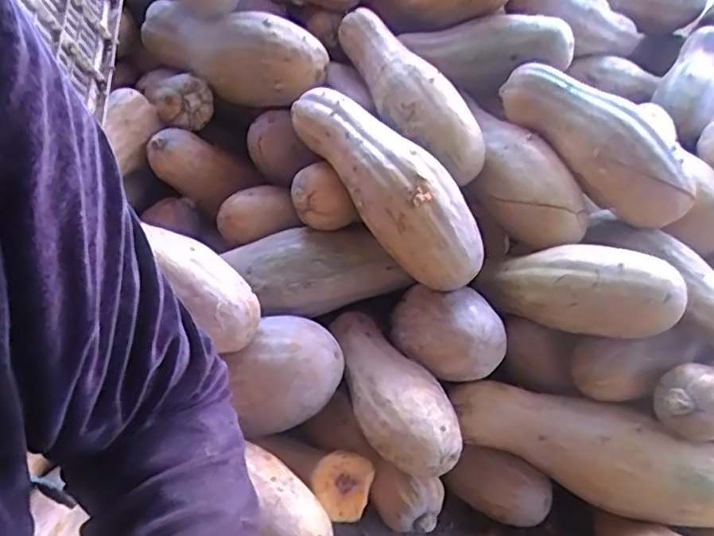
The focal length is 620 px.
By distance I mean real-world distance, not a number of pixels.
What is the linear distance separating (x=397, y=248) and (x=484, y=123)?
0.290 metres

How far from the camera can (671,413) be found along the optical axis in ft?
2.626

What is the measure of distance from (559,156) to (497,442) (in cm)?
42.4

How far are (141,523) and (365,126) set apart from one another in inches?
26.72

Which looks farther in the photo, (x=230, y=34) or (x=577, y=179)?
(x=230, y=34)

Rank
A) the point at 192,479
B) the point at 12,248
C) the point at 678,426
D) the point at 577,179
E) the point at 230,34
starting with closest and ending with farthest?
1. the point at 12,248
2. the point at 192,479
3. the point at 678,426
4. the point at 577,179
5. the point at 230,34

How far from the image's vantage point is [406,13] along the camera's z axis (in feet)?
3.383

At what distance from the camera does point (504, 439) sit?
2.915 feet

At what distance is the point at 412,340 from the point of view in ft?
2.921

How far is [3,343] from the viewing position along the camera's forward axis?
8.21 inches

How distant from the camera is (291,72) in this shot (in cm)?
96.4

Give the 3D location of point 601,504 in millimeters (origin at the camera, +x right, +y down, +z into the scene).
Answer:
(335, 324, 850)

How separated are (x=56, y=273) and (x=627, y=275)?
0.725 m

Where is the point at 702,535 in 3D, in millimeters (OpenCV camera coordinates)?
(454, 352, 815)

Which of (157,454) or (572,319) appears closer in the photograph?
(157,454)

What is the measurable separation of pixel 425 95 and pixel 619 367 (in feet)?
1.532

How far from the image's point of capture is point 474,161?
90.1 cm

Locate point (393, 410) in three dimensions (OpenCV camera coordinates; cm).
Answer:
(4.9, 18.9, 82.2)

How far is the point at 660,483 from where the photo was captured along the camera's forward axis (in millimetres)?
801

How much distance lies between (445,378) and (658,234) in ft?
1.217

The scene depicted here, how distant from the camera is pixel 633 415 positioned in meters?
0.841

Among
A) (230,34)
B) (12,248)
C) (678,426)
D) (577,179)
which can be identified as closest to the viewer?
(12,248)

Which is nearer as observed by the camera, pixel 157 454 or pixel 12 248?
pixel 12 248
